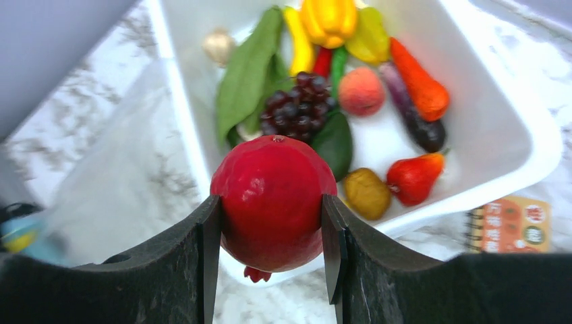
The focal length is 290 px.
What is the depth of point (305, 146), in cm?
15.8
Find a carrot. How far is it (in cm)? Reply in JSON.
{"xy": [427, 91], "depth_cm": 34.0}
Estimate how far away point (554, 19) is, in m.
0.410
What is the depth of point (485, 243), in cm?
34.9
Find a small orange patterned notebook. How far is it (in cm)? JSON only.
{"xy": [509, 224], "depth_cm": 34.9}
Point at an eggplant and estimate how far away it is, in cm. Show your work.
Position in the image: (427, 134)
Opposite edges: (381, 74), (441, 149)
Size in pixels = √((441 - 381)² + (149 - 74)²) = 96 px
True size ≈ 13.2 cm
Depth = focal length × true size / size in pixels = 290 × 13.2 / 96 = 39.9 cm
